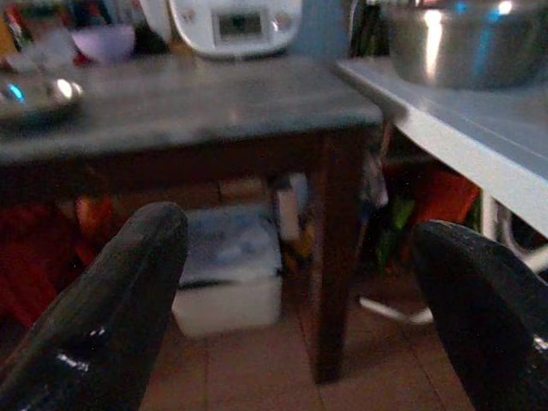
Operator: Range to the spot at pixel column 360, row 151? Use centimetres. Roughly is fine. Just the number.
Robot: 49
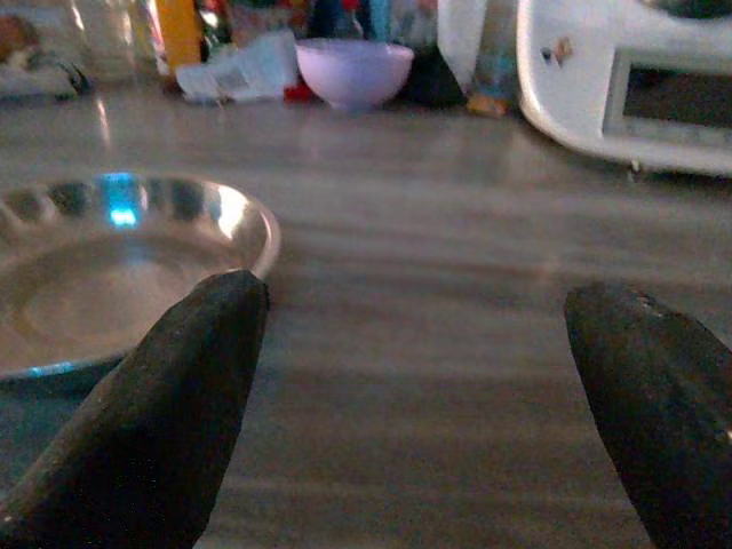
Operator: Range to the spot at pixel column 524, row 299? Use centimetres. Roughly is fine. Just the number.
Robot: 22
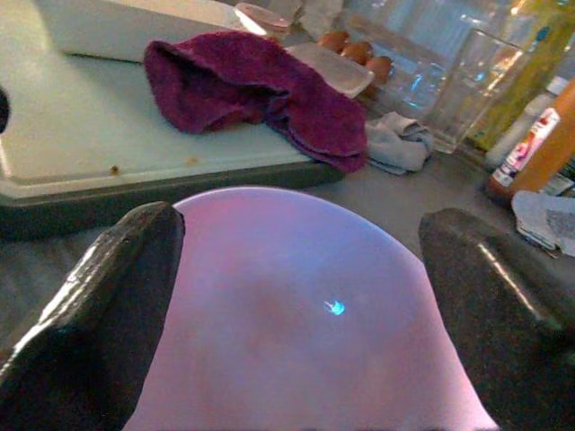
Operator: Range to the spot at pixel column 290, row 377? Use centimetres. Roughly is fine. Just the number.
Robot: 18
